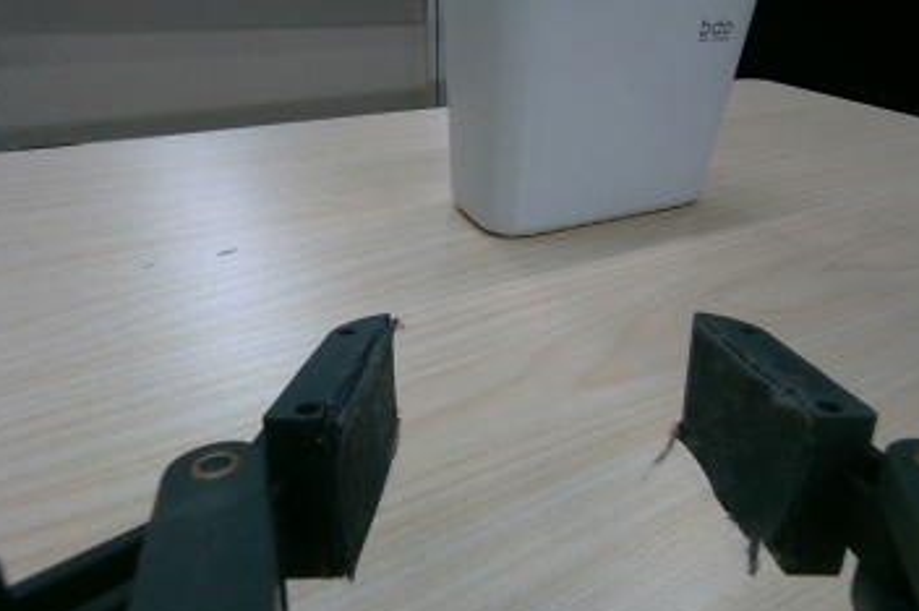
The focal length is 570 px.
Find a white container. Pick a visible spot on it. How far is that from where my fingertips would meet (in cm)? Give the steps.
Where the fingertips would meet: pixel (547, 350), depth: about 11.4 cm
White container: pixel (588, 79), depth: about 24.5 cm
Ahead = object depth - fingertip depth = 24.5 - 11.4 = 13.1 cm
Right of the fingertips: about 2.9 cm
Down from the fingertips: about -10.9 cm
Total distance = sqrt(ahead^2 + right^2 + down^2) = sqrt(13.1^2 + 2.9^2 + (-10.9)^2) = 17.3 cm
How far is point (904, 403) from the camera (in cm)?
19.1
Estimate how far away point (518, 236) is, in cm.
28.0
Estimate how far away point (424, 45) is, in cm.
156.0
